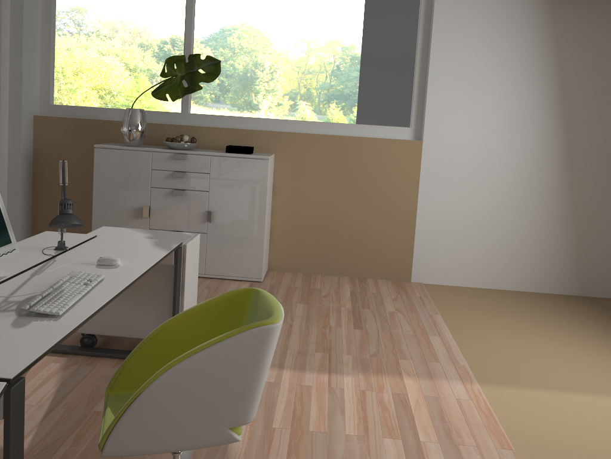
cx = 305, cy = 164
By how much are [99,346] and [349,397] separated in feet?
5.00

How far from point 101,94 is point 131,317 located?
2.63 meters

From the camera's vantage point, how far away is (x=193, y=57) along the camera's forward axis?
460cm

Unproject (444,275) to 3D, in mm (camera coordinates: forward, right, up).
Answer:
(4833, 1277, -1023)

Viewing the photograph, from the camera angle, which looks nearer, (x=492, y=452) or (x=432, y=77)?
(x=492, y=452)

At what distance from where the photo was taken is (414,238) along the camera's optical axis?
482 cm

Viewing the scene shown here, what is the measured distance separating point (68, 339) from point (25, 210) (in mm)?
2141

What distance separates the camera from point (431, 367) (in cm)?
316

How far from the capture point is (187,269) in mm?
3037

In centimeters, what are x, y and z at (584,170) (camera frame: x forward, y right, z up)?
(468, 249, -5)

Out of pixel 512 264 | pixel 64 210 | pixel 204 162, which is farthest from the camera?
pixel 512 264

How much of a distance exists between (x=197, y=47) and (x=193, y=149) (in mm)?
954

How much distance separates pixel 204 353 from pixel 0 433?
1373 mm

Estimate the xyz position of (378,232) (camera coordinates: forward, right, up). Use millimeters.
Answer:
(4832, 673, -622)

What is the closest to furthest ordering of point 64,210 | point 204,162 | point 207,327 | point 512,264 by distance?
point 207,327 → point 64,210 → point 204,162 → point 512,264

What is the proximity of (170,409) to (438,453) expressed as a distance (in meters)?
1.38

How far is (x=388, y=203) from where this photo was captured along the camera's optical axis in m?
4.81

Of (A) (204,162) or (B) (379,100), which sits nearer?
(A) (204,162)

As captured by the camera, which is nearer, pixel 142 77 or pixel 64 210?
pixel 64 210

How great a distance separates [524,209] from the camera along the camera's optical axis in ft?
15.6

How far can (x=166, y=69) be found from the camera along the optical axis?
194 inches

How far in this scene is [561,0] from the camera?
4.58 meters

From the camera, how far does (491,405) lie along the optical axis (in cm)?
276
